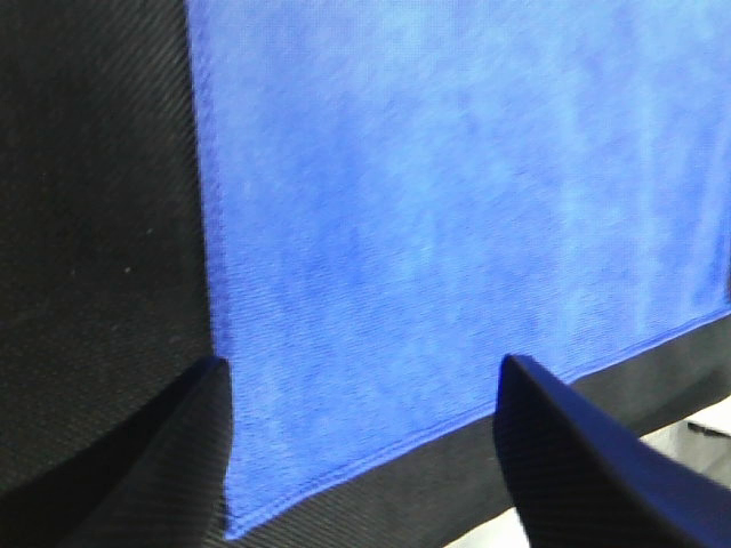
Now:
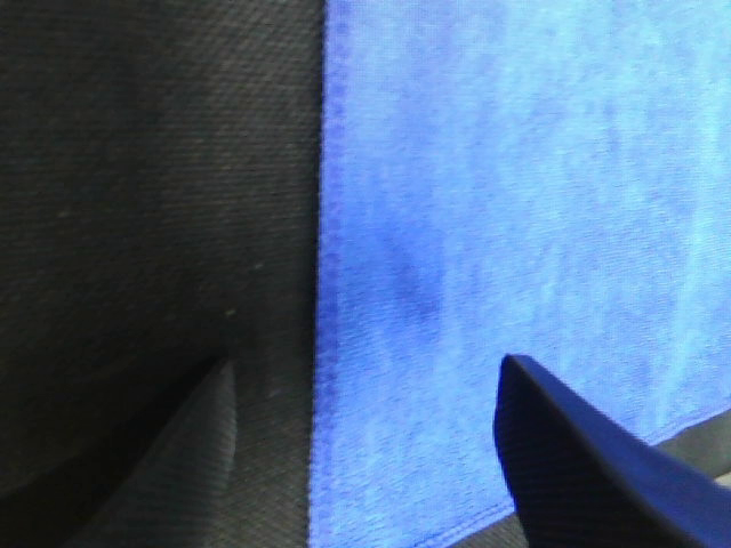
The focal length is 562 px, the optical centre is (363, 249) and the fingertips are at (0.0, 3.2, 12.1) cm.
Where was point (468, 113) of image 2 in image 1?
[329, 103]
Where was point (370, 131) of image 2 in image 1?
[239, 119]
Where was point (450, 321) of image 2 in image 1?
[335, 278]
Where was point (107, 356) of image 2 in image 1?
[23, 304]
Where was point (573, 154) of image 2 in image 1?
[435, 136]
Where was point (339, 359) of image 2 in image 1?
[231, 309]
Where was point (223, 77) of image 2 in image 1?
[102, 78]
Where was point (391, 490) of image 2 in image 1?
[294, 424]
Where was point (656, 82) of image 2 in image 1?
[507, 74]
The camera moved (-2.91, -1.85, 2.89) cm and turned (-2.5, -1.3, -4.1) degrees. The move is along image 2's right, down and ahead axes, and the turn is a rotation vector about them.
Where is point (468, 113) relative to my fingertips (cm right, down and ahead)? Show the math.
Match in image 1: (329, 103)
Lens distortion: small
With the camera's turn undone = (329, 103) rotated by (2.5, 1.3, 4.1) degrees = (353, 75)
Parallax in x = 353 - 468 = -115 px
Pixels from centre = 353 - 363 = -10 px
Depth = (focal length · move right - pixels from centre · move ahead) / parallax = (562 · (-2.91) - (-10) · 2.89) / (-115) = (-1635.42 - (-28.9)) / (-115) = -1606.52 / (-115) = 14.0 cm
Right of the camera = (x - centre x) · depth / focal length = (468 - 363) · 14.0 / 562 = 2.6 cm
Down from the camera = (y - centre y) · depth / focal length = (113 - 249) · 14.0 / 562 = -3.4 cm
From the fingertips = (right, down, depth) - fingertips = (2.6, -3.4, 14.0) - (0.0, 3.2, 12.1) = (2.6, -6.6, 1.9) cm
Between the fingers? no
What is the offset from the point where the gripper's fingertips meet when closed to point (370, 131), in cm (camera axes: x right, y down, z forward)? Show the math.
Match in image 1: (239, 119)
Lens distortion: small
With the camera's turn undone = (239, 119) rotated by (2.5, 1.3, 4.1) degrees = (261, 85)
Parallax in x = 261 - 370 = -109 px
Pixels from centre = 261 - 363 = -102 px
Depth = (focal length · move right - pixels from centre · move ahead) / parallax = (562 · (-2.91) - (-102) · 2.89) / (-109) = (-1635.42 - (-294.78)) / (-109) = -1340.64 / (-109) = 12.3 cm
Right of the camera = (x - centre x) · depth / focal length = (370 - 363) · 12.3 / 562 = 0.2 cm
Down from the camera = (y - centre y) · depth / focal length = (131 - 249) · 12.3 / 562 = -2.6 cm
From the fingertips = (right, down, depth) - fingertips = (0.2, -2.6, 12.3) - (0.0, 3.2, 12.1) = (0.2, -5.8, 0.2) cm
Between the fingers? no
